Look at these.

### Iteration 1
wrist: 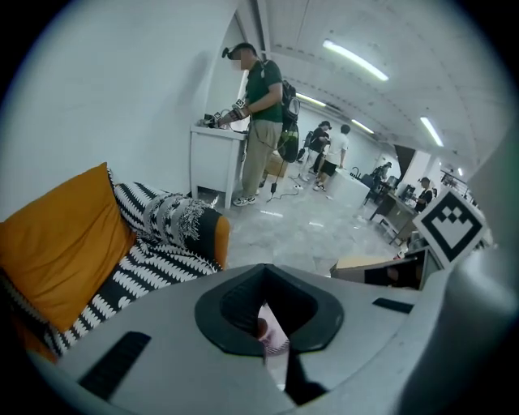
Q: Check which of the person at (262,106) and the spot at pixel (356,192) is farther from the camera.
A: spot at pixel (356,192)
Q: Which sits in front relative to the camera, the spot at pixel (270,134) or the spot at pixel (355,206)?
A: spot at pixel (270,134)
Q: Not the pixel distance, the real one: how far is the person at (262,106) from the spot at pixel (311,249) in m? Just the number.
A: 1.39
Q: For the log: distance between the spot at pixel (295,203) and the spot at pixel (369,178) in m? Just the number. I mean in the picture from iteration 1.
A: 2.80

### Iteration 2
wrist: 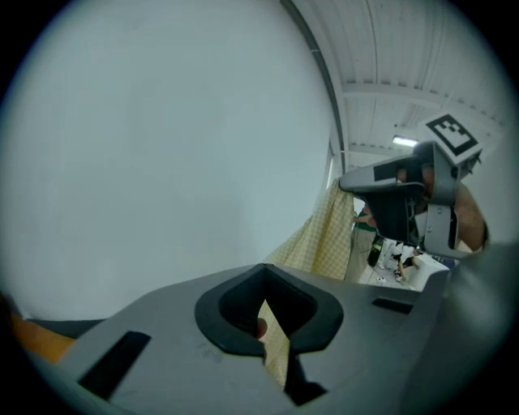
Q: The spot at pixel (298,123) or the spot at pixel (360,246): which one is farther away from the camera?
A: spot at pixel (360,246)
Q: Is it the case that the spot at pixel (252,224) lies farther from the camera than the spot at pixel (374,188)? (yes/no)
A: yes

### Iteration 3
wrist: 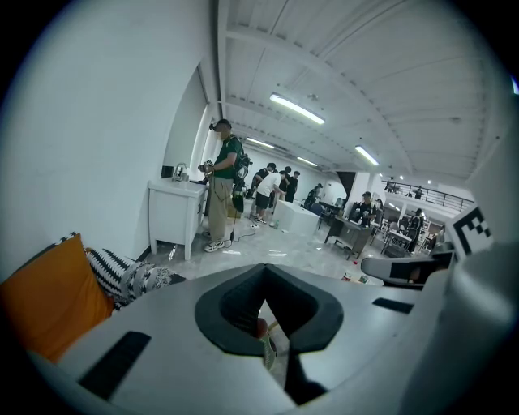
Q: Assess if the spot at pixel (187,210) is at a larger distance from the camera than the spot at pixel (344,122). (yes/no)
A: no
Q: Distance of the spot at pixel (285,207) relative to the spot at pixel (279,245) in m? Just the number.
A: 1.37
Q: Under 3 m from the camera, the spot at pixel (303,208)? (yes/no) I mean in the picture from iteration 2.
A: yes
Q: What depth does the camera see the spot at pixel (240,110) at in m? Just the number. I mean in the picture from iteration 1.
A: 0.86
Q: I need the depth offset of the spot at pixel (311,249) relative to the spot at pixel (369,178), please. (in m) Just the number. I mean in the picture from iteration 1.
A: -1.65
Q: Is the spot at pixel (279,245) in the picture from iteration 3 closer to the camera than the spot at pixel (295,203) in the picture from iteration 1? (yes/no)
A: no
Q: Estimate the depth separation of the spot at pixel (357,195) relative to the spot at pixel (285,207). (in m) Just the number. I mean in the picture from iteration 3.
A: 1.10
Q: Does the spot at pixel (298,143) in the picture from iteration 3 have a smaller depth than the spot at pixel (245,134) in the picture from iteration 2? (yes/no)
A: no
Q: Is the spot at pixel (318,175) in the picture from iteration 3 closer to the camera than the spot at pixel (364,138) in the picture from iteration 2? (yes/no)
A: no
